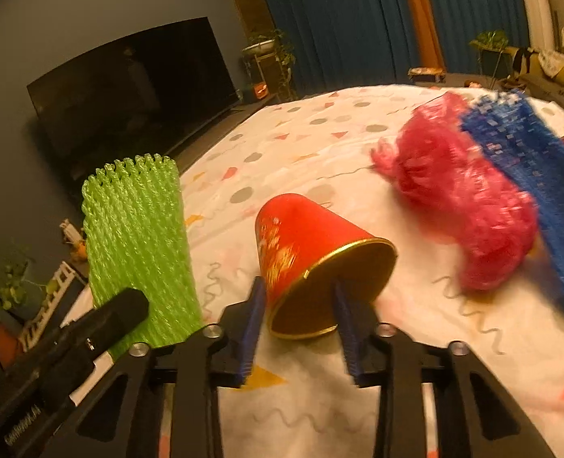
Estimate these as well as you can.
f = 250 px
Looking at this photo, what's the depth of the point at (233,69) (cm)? Around 190.8 centimeters.
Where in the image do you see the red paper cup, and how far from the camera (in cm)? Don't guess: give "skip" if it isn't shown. (298,238), 12.9 centimeters
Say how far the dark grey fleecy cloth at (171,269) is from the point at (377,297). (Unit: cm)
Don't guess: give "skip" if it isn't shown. skip
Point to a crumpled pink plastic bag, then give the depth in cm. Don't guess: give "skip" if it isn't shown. (461,210), 13.9 centimeters
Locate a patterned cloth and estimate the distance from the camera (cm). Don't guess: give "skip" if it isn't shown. (470,323), 11.0 centimeters
